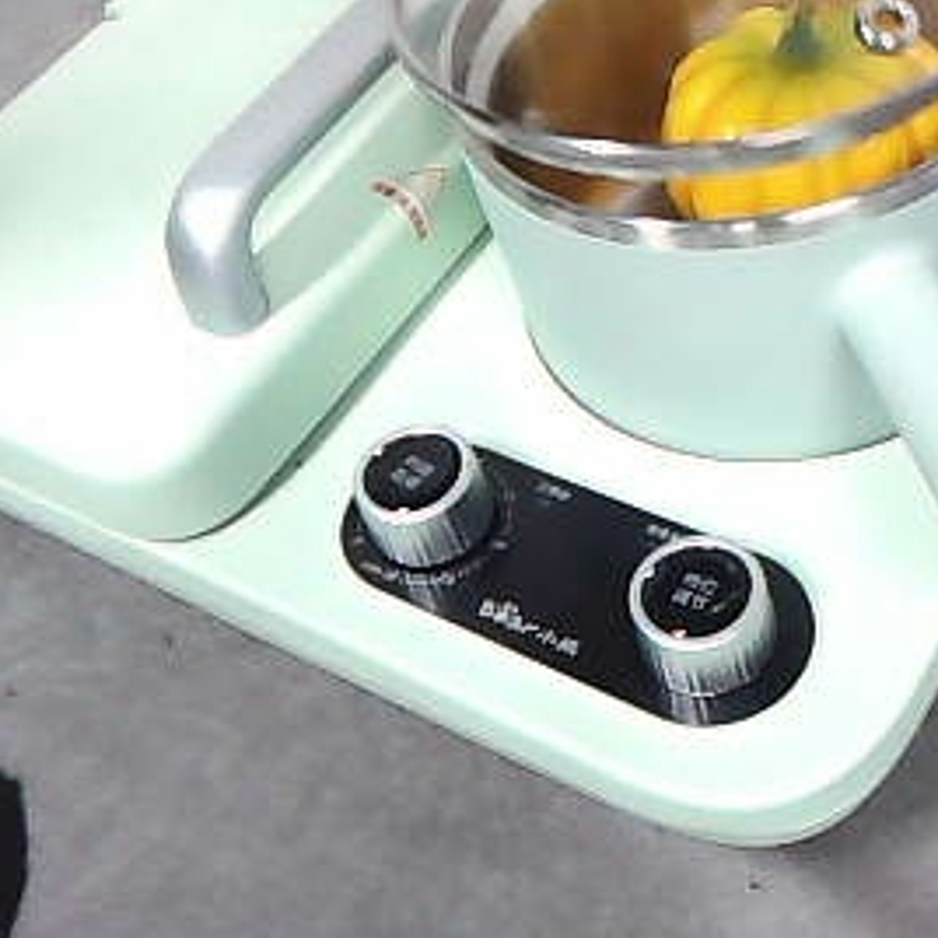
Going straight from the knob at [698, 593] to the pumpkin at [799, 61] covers 0.138 m.
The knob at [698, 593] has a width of 0.032 m.
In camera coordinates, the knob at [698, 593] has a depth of 0.370 m.
